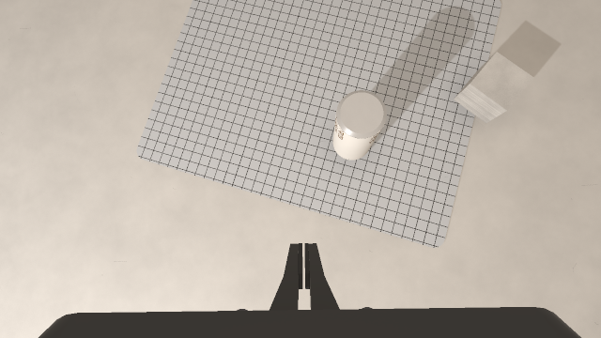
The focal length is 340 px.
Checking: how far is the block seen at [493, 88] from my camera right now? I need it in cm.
Approx. 42.9 cm

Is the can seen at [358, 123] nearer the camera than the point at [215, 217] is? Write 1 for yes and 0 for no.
1

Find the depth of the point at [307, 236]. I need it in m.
Approx. 0.473 m

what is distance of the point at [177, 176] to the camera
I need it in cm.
Approx. 49.9 cm

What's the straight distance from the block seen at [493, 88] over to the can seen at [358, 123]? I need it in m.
Approx. 0.206 m

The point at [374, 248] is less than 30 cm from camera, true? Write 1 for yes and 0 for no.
0

